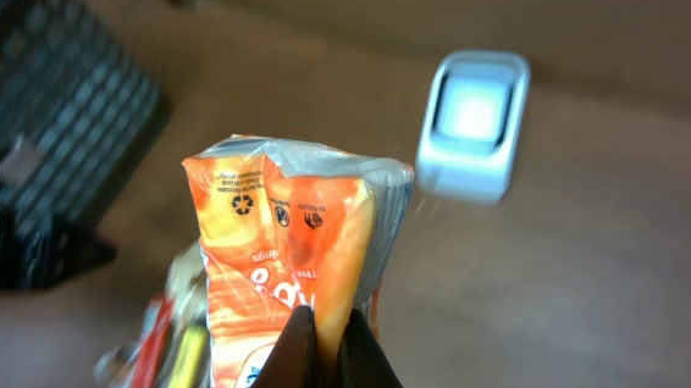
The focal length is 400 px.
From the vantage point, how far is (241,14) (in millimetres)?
708

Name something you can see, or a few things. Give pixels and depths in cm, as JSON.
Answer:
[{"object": "white scanner", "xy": [473, 125], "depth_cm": 38.9}]

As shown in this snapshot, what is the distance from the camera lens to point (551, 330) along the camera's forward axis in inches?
14.37

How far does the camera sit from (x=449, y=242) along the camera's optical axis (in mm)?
425

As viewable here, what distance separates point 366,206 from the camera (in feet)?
0.273

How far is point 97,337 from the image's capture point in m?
0.510

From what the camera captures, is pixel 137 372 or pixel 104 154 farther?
pixel 104 154

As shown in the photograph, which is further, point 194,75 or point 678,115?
point 194,75

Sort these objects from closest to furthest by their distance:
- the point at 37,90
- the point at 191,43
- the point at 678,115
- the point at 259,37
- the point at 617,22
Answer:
the point at 617,22
the point at 678,115
the point at 37,90
the point at 259,37
the point at 191,43

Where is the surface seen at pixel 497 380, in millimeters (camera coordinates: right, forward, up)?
(136, 362, -167)

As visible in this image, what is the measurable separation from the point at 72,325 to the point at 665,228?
0.702 meters

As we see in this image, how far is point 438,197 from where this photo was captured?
44.8cm

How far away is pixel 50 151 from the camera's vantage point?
481mm

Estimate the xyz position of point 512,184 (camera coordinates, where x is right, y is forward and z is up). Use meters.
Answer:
(0.179, 0.430, 0.010)

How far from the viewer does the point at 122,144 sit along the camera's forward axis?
0.567 metres

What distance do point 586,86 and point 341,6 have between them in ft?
1.063

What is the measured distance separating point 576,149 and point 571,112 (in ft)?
0.154

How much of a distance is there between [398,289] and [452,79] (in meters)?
0.223
